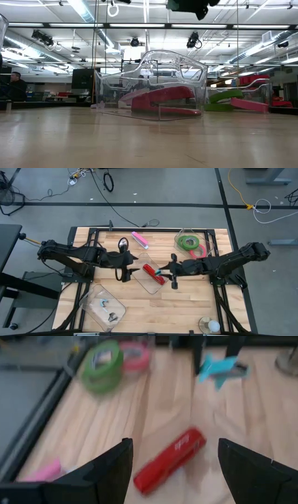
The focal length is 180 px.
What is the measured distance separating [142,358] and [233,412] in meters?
0.308

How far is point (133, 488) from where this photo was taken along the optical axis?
38.0 centimetres

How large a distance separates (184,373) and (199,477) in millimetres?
312

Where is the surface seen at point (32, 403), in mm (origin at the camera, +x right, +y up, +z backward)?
(-1116, 158, -1785)

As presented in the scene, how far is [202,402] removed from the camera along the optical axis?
0.469 meters

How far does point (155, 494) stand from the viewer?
1.200 feet

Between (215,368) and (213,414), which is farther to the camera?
(213,414)

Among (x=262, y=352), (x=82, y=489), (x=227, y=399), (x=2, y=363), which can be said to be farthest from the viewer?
(x=2, y=363)

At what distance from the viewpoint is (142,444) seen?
43.2 centimetres

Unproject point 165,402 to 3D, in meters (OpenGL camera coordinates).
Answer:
(0.047, 0.046, -0.488)

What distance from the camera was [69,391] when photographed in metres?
0.575

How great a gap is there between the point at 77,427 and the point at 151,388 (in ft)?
0.758

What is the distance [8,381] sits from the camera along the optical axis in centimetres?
204.3

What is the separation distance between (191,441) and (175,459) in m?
0.046

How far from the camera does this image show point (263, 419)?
41.3cm

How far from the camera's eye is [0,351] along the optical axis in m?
2.431

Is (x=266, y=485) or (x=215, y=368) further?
(x=215, y=368)

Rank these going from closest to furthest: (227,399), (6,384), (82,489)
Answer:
(82,489), (227,399), (6,384)

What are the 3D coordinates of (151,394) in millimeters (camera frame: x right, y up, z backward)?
(10, 72, -512)

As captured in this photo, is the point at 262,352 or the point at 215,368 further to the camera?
the point at 262,352

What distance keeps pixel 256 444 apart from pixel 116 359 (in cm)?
41.7

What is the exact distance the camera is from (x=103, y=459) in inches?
3.07

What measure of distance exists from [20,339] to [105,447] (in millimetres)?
2909
